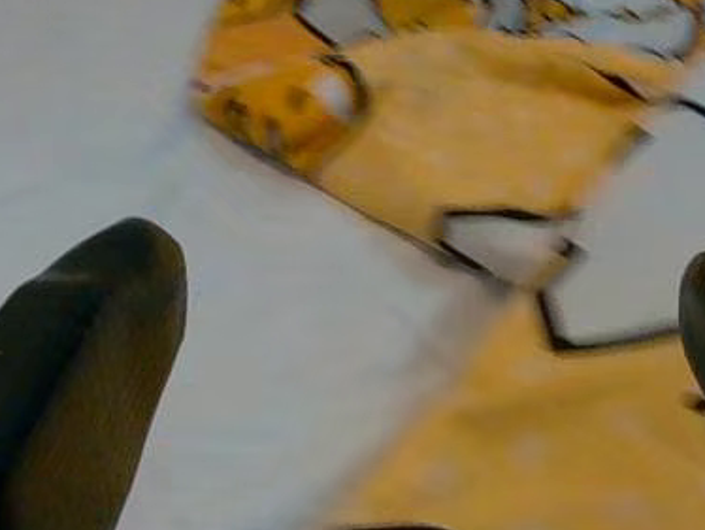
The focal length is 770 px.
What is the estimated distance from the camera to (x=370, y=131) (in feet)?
1.194

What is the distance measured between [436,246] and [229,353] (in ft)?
0.331

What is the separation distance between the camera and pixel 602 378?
23.0 centimetres

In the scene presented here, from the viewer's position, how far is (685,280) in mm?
106

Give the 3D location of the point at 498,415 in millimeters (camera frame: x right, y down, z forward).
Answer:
(44, 45, 232)

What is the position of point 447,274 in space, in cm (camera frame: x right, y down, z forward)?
(4.1, 0.4, 32.6)

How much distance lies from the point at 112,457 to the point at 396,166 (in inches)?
10.99

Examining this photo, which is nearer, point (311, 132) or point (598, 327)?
point (598, 327)

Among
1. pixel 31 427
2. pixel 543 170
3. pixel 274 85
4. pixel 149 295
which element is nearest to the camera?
pixel 31 427

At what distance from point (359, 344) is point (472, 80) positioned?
16.5 centimetres

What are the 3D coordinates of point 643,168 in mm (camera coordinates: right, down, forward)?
(107, -35, 273)

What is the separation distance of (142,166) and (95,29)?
0.590 ft

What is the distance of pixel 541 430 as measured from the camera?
0.743 ft

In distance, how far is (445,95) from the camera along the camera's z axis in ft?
1.223

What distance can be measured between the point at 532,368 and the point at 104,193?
0.739ft

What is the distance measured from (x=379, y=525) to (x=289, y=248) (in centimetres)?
14.8

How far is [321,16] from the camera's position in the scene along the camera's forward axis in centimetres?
51.2

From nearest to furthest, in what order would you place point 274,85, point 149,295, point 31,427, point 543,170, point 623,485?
point 31,427 → point 149,295 → point 623,485 → point 543,170 → point 274,85

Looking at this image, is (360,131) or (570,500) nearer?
(570,500)

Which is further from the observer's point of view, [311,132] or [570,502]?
[311,132]

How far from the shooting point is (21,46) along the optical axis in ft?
1.581

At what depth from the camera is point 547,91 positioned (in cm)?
38.6

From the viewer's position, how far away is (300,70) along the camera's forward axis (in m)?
0.397
